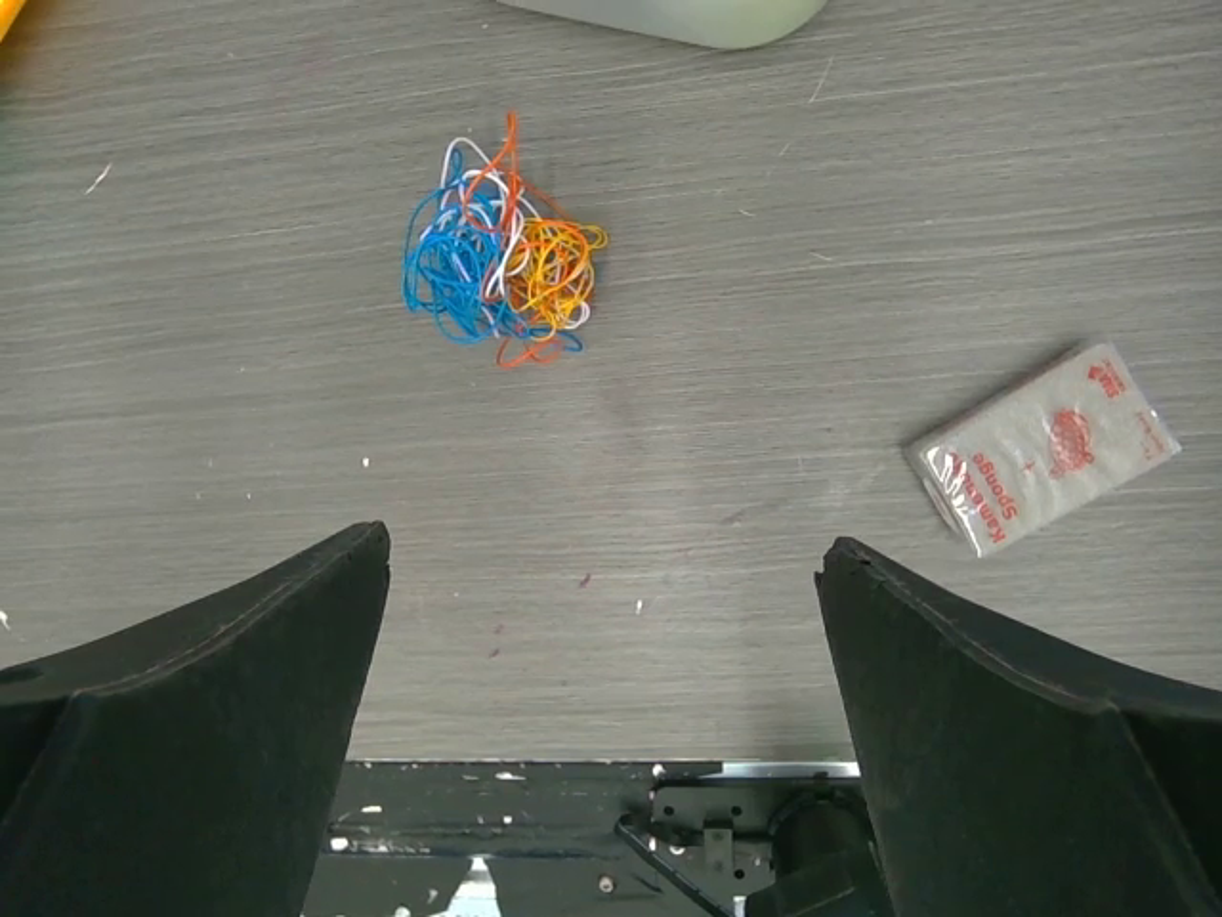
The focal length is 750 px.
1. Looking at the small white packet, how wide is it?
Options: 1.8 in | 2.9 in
2.9 in
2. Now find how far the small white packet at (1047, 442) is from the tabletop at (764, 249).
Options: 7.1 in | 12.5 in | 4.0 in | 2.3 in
7.1 in
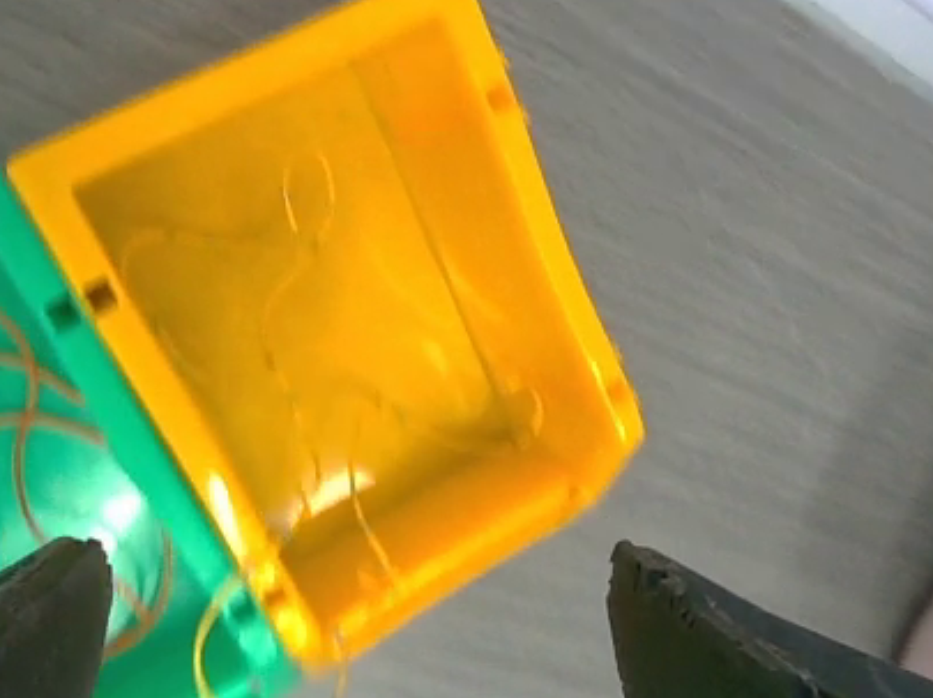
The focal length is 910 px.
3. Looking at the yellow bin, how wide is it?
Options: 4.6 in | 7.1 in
4.6 in
